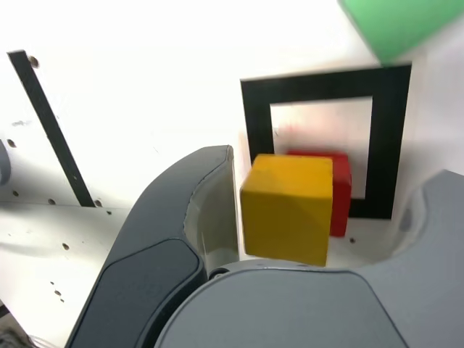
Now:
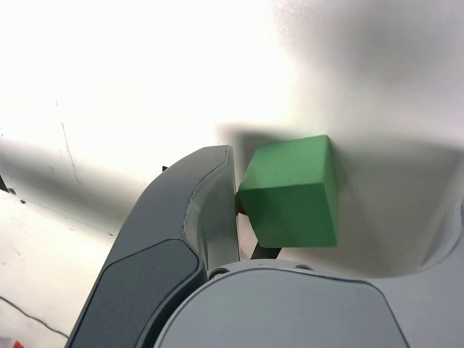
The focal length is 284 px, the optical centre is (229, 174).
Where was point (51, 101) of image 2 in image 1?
[123, 60]
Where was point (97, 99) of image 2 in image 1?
[164, 31]
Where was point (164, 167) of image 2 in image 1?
[242, 81]
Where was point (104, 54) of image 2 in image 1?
out of view
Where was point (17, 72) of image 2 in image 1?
[92, 44]
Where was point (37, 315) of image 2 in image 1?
out of view
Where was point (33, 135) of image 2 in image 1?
[111, 114]
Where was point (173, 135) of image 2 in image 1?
[244, 31]
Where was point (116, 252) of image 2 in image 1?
on the gripper
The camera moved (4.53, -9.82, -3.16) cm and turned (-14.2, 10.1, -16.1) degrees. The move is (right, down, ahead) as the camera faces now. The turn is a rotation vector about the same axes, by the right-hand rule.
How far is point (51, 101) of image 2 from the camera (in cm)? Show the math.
Same point in image 1: (123, 60)
Lens distortion: small
With the camera's turn undone = (123, 60) rotated by (14.2, -10.1, 16.1) degrees = (96, -89)
Parallax in y = -89 - 101 = -190 px
Pixels from centre = -89 - 174 = -263 px
Depth = (focal length × move down - pixels from centre × move ahead) / parallax = (284 × (-9.82) - (-263) × (-3.16)) / (-190) = (-2788.88 - 831.08) / (-190) = -3619.96 / (-190) = 19.1 cm
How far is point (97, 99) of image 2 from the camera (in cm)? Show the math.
Same point in image 1: (164, 31)
Lens distortion: small
With the camera's turn undone = (164, 31) rotated by (14.2, -10.1, 16.1) degrees = (156, -108)
Parallax in y = -108 - 99 = -207 px
Pixels from centre = -108 - 174 = -282 px
Depth = (focal length × move down - pixels from centre × move ahead) / parallax = (284 × (-9.82) - (-282) × (-3.16)) / (-207) = (-2788.88 - 891.12) / (-207) = -3680 / (-207) = 17.8 cm
